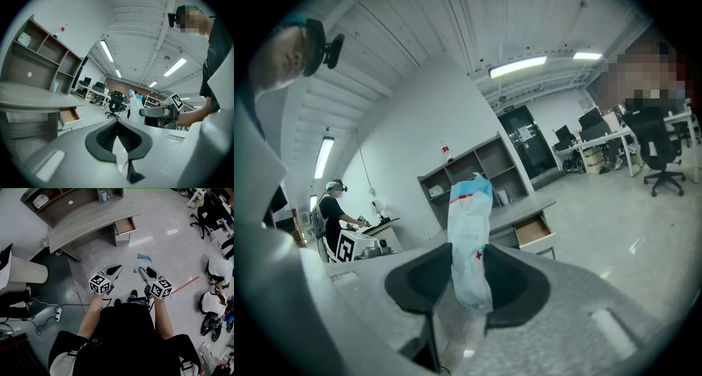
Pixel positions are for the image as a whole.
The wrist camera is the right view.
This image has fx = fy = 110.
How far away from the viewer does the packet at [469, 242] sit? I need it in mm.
Roughly 105 millimetres.
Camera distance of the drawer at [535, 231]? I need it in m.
Maybe 0.606 metres.
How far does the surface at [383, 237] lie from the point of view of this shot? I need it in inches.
Roughly 33.6 inches from the viewpoint.
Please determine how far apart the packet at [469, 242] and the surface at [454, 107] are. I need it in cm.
Straight line: 127.6 centimetres.
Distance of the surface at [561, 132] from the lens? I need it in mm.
2397 millimetres from the camera.
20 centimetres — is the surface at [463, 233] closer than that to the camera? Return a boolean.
true
